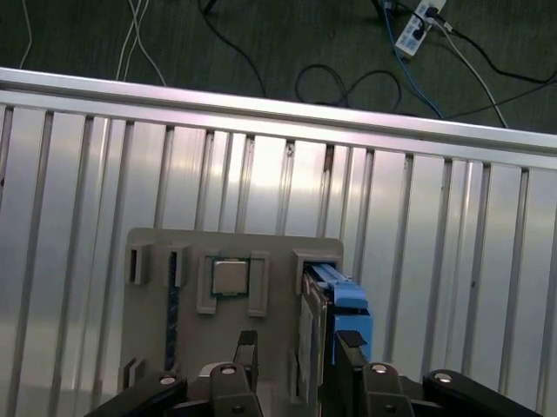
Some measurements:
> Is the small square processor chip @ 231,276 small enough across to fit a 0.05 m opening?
yes
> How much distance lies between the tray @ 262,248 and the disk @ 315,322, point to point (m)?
I'd say 0.132 m.
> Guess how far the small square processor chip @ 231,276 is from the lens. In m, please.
I'd say 0.320 m.
